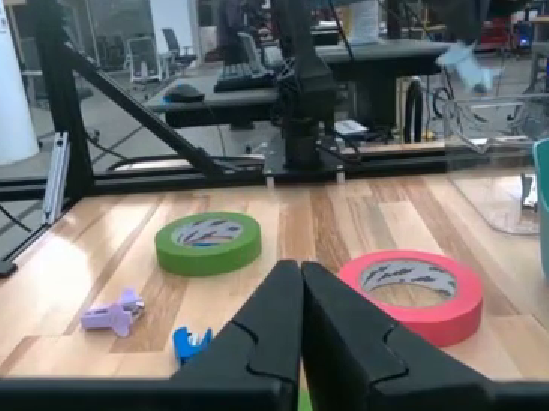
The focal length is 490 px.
what is distance of the pink tape roll near (444, 323) to the camera
In centimeters, please.
Answer:
36.0 cm
From the wrist cam's point of view, where is the pink tape roll near (444, 323) relative to the gripper's aim, horizontally and vertically, in centimeters?
Answer:
right by 13.0 cm / down by 15.9 cm
What is the Euclidean distance from the gripper fingertips to the green tape roll near (209, 245), in centimeters?
Answer:
41.7 cm
